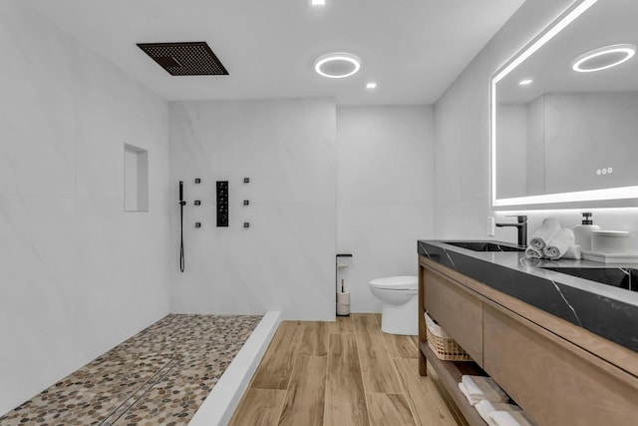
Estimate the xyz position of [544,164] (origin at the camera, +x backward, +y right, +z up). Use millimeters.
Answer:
(-1749, 1182, 256)

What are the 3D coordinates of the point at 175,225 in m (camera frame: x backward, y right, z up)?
(-3.54, -1.52, -0.14)

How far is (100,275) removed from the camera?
252 centimetres

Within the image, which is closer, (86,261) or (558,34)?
(558,34)

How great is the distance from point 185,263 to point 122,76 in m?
1.86

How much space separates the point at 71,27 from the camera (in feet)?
7.11

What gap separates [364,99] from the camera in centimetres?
350

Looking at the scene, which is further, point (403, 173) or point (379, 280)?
point (403, 173)

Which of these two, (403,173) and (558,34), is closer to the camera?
(558,34)

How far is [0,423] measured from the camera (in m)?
1.70

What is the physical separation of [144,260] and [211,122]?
1.55m

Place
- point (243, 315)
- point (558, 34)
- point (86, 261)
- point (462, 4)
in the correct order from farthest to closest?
1. point (243, 315)
2. point (86, 261)
3. point (462, 4)
4. point (558, 34)

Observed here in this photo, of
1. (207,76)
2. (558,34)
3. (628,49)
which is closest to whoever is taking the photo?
(628,49)

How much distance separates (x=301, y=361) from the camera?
2479 millimetres

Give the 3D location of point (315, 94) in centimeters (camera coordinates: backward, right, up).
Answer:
(-336, -4, 119)

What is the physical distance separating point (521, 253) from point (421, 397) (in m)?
1.05

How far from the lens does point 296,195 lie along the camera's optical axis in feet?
11.4

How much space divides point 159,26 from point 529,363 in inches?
102

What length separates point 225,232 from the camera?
352 cm

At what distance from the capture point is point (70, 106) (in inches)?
88.7

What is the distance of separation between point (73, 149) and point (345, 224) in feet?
8.26

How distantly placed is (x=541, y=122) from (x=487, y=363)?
1269 millimetres

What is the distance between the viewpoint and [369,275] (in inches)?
146
